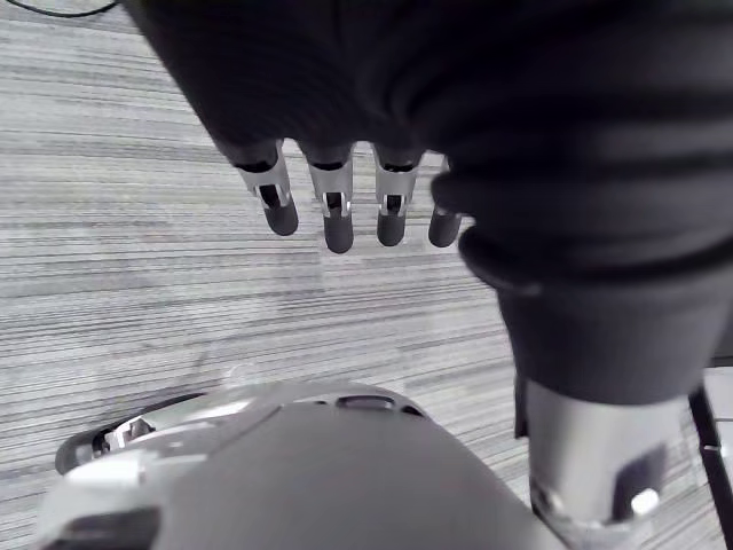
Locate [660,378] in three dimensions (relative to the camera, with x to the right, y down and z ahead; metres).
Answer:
(0.051, 0.017, 0.063)

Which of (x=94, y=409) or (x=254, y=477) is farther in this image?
(x=94, y=409)

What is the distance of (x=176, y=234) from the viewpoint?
1.717 feet

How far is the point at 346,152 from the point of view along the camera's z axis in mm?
137

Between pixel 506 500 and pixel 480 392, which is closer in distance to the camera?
pixel 506 500

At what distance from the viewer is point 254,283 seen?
55.7 centimetres

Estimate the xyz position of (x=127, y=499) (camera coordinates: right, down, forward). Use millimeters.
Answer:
(-90, 77, 125)

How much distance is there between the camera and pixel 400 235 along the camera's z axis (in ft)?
0.68

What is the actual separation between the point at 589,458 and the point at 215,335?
0.53m

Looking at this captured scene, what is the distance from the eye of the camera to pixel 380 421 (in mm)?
113

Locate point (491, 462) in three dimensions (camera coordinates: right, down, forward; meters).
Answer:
(0.227, 0.347, 0.682)

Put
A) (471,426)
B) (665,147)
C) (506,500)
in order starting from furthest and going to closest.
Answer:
(471,426), (506,500), (665,147)

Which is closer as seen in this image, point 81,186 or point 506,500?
point 506,500

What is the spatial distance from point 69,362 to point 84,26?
1.650 feet

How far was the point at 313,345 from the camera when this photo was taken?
1.901 feet

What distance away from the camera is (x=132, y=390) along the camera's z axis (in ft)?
1.55

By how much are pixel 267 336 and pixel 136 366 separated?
6.89 inches

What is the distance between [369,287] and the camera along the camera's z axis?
2.087 ft

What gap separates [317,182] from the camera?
16.0 centimetres

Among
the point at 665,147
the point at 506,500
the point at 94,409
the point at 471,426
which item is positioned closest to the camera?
the point at 665,147

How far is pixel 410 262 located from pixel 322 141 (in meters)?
0.59

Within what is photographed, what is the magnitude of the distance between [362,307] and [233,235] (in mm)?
247

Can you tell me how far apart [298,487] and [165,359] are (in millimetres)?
479
